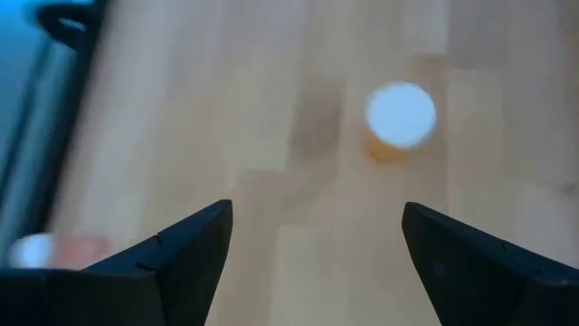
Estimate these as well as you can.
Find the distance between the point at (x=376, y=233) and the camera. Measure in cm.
24.7
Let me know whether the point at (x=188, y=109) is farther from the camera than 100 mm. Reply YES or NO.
YES
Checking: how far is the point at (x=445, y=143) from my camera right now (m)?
0.255
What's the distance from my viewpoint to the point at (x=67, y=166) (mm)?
313
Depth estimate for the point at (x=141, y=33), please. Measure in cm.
34.0
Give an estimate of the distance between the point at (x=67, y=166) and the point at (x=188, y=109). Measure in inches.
5.8
